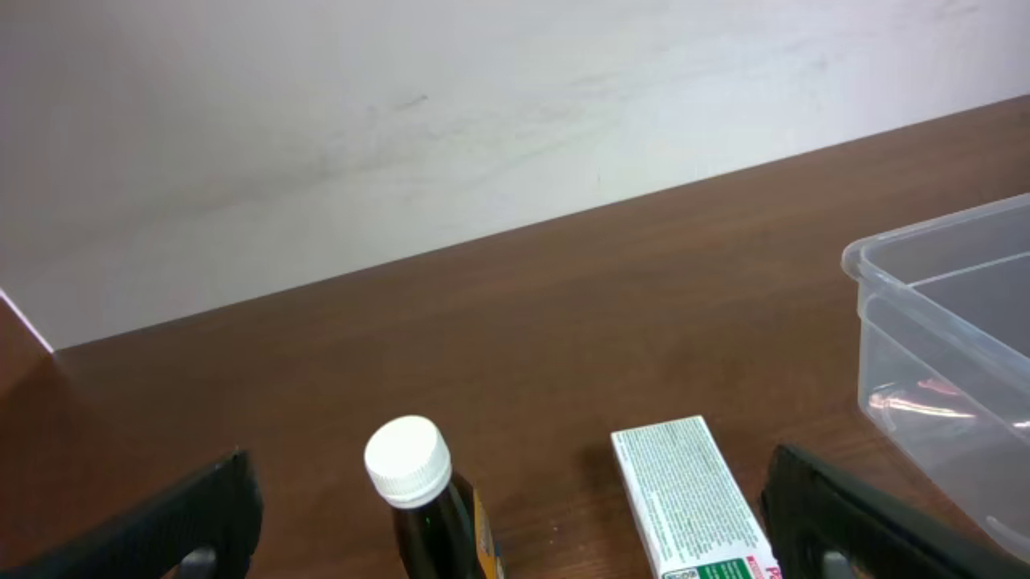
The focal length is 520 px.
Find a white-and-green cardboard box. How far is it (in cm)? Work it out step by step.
Pixel: (702, 537)
Edge pixels: (638, 526), (738, 491)
Apparent span = sqrt((738 - 638)**2 + (526 - 491)**2) = 106 px
Physical span ~ 5.1 cm
Distance = focal length * physical span / apparent span = 520 * 5.1 / 106 = 25.0 cm
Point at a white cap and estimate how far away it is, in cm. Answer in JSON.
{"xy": [406, 449], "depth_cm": 17.4}
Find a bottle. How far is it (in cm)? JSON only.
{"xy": [441, 528], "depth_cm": 18.4}
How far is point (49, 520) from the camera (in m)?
0.386
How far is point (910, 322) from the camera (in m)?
0.230
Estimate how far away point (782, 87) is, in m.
0.597
